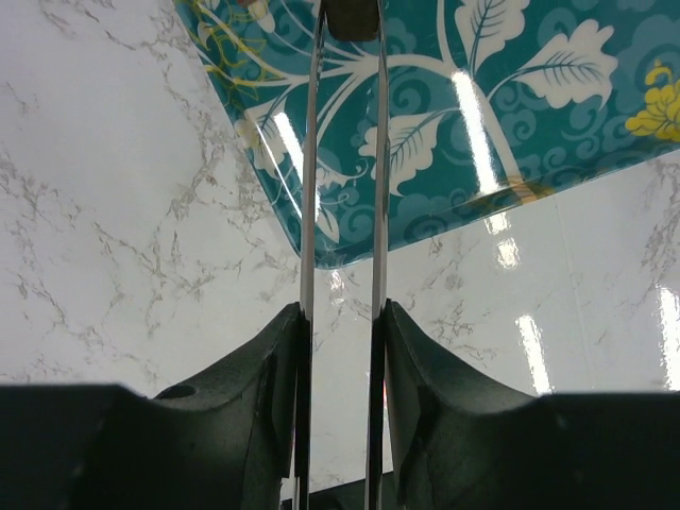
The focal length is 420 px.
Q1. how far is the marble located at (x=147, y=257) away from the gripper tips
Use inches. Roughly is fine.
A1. Distance from the fingertips to the marble located at (x=147, y=257): 8 inches.

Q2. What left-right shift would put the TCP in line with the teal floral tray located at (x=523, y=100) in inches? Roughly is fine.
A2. Lining my fingers up with the teal floral tray takes a sideways move of 4 inches to the right.

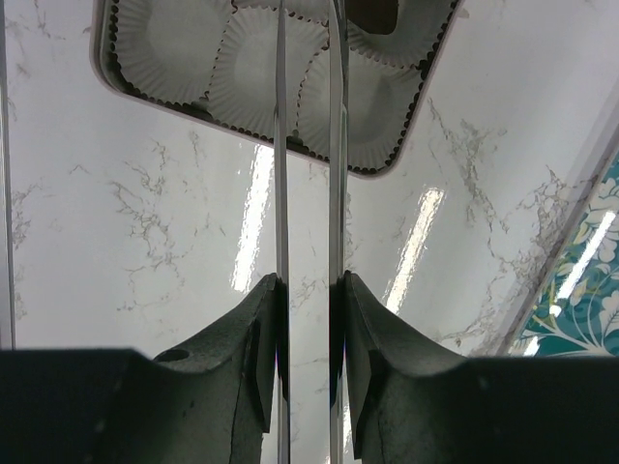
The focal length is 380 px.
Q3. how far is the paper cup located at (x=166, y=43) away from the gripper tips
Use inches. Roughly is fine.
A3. Distance from the fingertips to the paper cup located at (x=166, y=43): 8 inches.

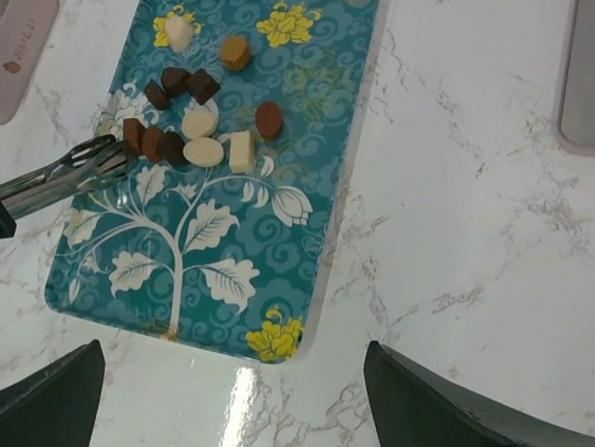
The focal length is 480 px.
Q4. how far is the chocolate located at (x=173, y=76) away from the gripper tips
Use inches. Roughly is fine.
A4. Distance from the fingertips to the chocolate located at (x=173, y=76): 16 inches.

